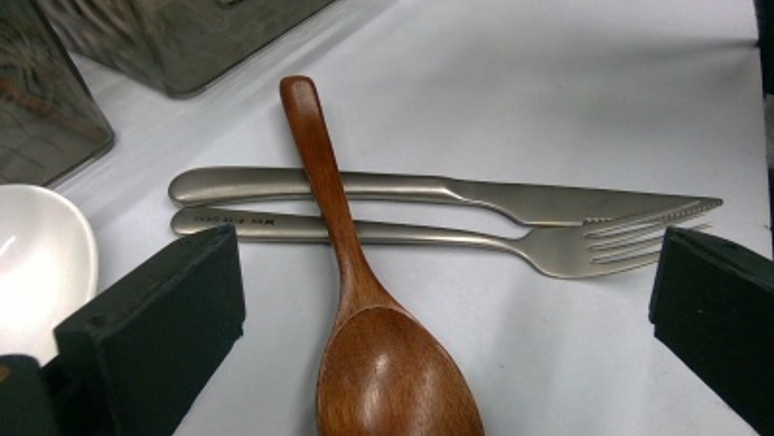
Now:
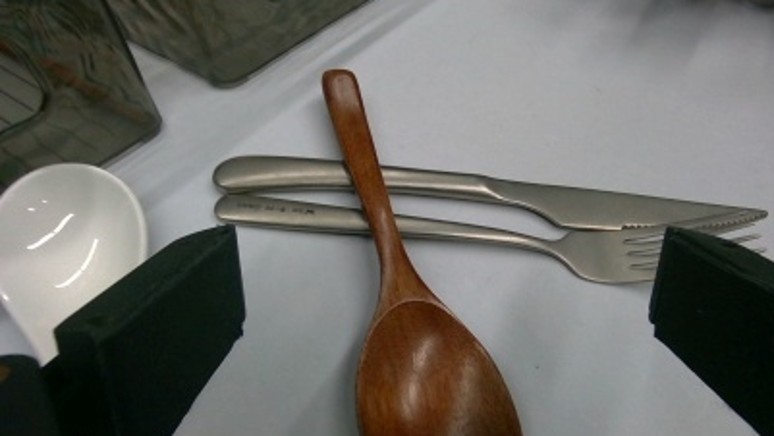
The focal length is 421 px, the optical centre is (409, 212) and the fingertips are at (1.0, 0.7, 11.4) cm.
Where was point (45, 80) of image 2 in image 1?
out of view
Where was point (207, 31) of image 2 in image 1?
[158, 42]
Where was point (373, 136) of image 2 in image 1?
[333, 142]
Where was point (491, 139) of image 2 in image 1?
[452, 140]
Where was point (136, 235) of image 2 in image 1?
[86, 257]
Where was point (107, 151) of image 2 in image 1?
[56, 169]
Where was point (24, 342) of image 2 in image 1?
out of view
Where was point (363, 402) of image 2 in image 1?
[324, 414]
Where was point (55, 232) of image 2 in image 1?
out of view
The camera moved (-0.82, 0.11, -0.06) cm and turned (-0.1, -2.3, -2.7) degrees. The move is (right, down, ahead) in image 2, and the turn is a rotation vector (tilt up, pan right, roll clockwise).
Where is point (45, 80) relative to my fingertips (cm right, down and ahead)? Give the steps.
Same point in image 1: out of view, so can't triangulate
Depth ~ 13.7 cm
Right of the camera ~ -12.0 cm
Down from the camera ~ -4.4 cm
From the fingertips = (right, down, depth) - fingertips = (-12.0, -4.4, 13.7) - (1.0, 0.7, 11.4) = (-13.0, -5.1, 2.3) cm
Would the fingertips close on that exact spot? no
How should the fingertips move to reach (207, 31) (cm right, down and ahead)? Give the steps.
Same point in image 1: (158, 42)
Lens distortion: small
Without the rotation = (158, 42) rotated by (0.1, 2.3, 2.7) degrees = (188, 34)
Disparity in x = 188 - 207 = -19 px
Pixels from centre = 188 - 409 = -221 px
Depth = (focal length * move right - pixels from centre * move ahead) / disparity = (421 * (-0.82) - (-221) * (-0.06)) / (-19) = (-345.22 - 13.26) / (-19) = -358.48 / (-19) = 18.9 cm
Right of the camera = (x - centre x) * depth / focal length = (207 - 409) * 18.9 / 421 = -9.1 cm
Down from the camera = (y - centre y) * depth / focal length = (31 - 212) * 18.9 / 421 = -8.1 cm
From the fingertips = (right, down, depth) - fingertips = (-9.1, -8.1, 18.9) - (1.0, 0.7, 11.4) = (-10.1, -8.8, 7.5) cm
Would the fingertips close on that exact spot? no
